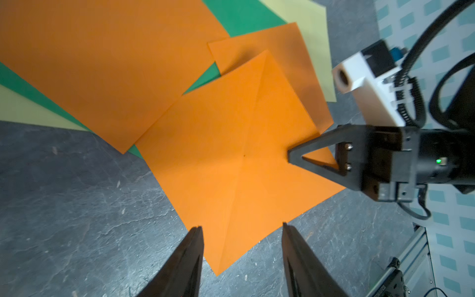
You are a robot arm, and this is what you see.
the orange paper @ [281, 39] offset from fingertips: 7.0 centimeters to the right; 10.9 centimeters up; 26.0 centimeters forward
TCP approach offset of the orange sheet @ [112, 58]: 11.9 centimeters
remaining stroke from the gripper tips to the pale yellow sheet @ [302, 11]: 32.4 centimeters
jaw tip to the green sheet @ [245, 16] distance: 27.3 centimeters
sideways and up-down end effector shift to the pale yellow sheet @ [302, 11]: 11.9 centimeters to the right; 15.6 centimeters up
